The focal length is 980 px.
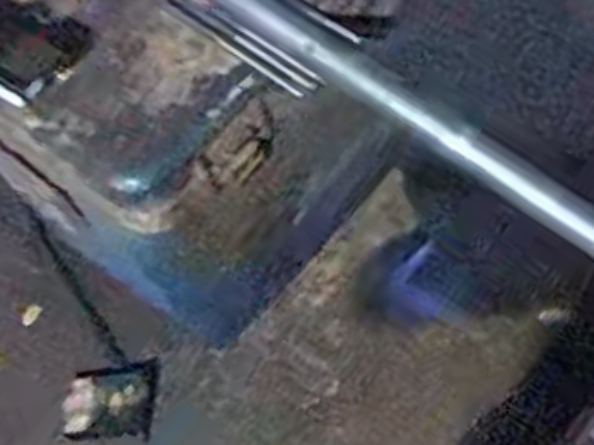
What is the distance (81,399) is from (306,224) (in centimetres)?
31.8

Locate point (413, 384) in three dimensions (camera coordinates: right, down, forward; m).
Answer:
(0.129, 0.179, 1.073)

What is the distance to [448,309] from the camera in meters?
1.098

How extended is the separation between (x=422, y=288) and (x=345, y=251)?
0.327ft

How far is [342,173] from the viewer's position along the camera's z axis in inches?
45.15

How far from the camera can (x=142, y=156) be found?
2.547ft

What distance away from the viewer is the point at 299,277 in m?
1.129

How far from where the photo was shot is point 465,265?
3.630ft

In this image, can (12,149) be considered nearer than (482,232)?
Yes

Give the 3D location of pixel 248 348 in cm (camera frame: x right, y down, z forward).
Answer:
(-5.4, 14.1, 110.1)

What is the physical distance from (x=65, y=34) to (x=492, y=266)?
526mm

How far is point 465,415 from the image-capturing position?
104.9 centimetres

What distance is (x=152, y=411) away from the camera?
1071 millimetres

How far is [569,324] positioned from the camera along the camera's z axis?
1.053 metres

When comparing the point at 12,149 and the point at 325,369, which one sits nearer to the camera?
the point at 12,149

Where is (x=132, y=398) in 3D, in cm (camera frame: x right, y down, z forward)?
(-17.7, 19.1, 107.5)

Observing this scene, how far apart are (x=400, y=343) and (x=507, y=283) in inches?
5.44

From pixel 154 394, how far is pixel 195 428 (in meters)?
0.059

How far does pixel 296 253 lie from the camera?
3.744ft

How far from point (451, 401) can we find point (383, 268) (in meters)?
0.173

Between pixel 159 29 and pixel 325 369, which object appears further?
pixel 325 369
